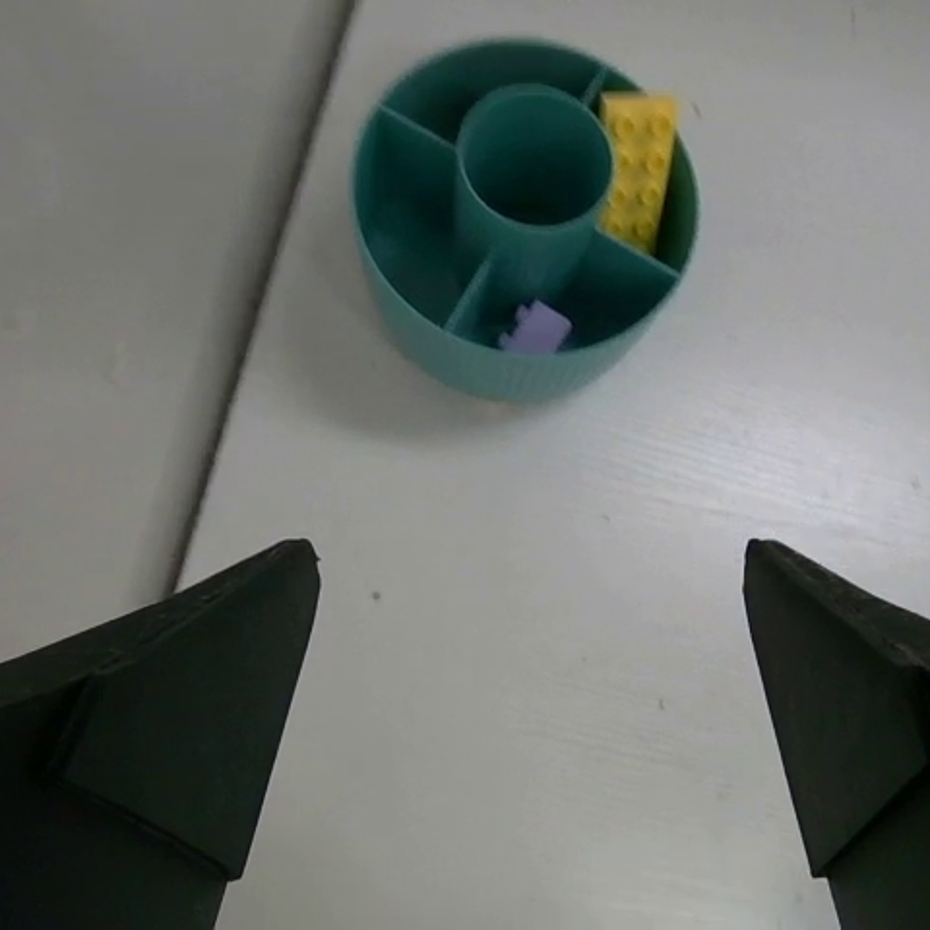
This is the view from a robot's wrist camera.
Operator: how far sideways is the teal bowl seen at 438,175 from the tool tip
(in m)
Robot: left 0.045 metres
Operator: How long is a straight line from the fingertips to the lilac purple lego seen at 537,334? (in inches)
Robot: 8.1 inches
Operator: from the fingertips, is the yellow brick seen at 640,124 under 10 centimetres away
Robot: no
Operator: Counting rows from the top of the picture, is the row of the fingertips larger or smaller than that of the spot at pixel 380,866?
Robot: smaller
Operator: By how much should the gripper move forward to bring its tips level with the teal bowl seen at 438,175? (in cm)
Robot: 23.7 centimetres
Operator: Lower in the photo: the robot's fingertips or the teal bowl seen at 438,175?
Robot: the robot's fingertips
